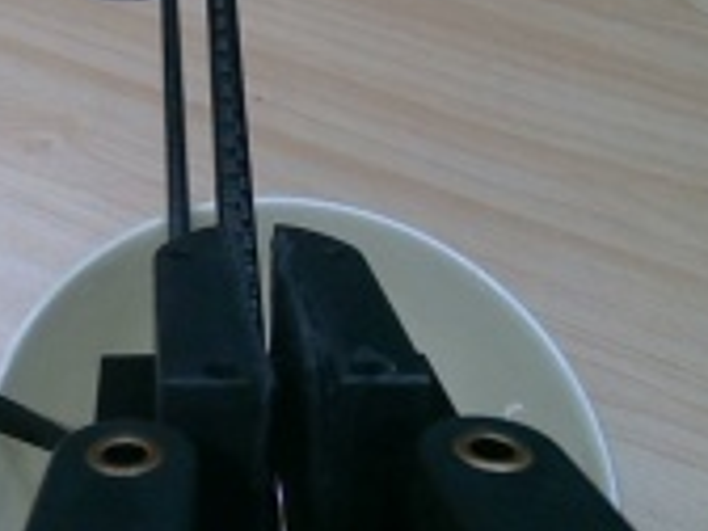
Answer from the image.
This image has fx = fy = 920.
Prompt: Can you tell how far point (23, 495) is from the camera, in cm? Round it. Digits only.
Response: 17

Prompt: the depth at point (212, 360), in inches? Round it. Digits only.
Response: 3

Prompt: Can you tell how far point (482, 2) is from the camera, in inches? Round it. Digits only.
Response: 14

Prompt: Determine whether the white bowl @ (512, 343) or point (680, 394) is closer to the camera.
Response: white bowl @ (512, 343)

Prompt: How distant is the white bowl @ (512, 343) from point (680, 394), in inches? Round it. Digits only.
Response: 4

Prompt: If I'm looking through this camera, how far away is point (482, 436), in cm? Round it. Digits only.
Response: 7

